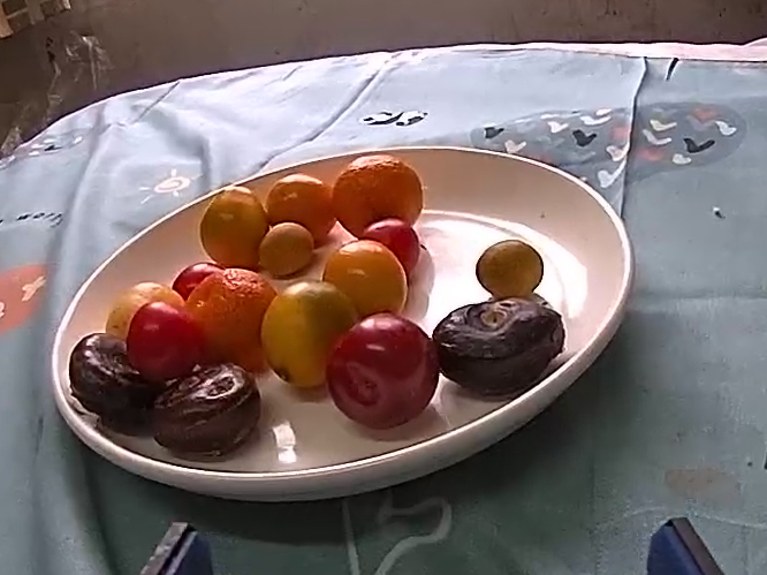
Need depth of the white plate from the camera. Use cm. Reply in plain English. Looks like 25.8cm.
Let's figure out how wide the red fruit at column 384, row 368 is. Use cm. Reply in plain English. 3.9cm or so.
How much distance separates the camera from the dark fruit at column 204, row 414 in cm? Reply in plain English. About 23.8cm.
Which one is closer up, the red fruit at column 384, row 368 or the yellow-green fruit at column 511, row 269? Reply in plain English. That would be the red fruit.
